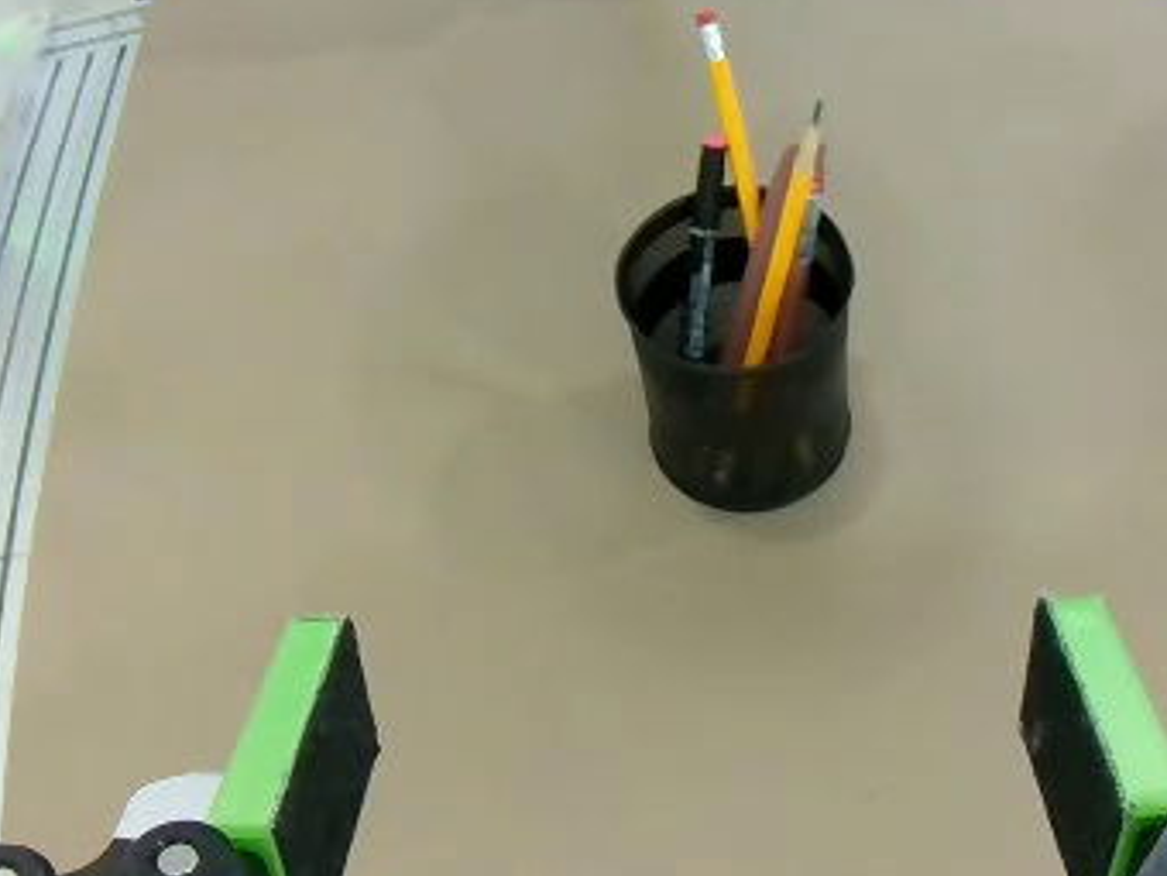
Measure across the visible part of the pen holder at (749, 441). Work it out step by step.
True span ~ 12.1 cm
Opposite edges: (734, 194), (734, 510)
Span in pixels = 510 - 194 = 316 px
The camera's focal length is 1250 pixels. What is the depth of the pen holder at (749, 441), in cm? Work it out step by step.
Depth = focal length * true span / span in pixels = 1250 * 12.1 / 316 = 47.9 cm
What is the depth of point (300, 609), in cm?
47.3
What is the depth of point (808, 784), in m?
0.411
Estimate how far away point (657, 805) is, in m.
0.411
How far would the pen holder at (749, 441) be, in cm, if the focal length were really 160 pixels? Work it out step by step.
Depth = focal length * true span / span in pixels = 160 * 12.1 / 316 = 6.1 cm
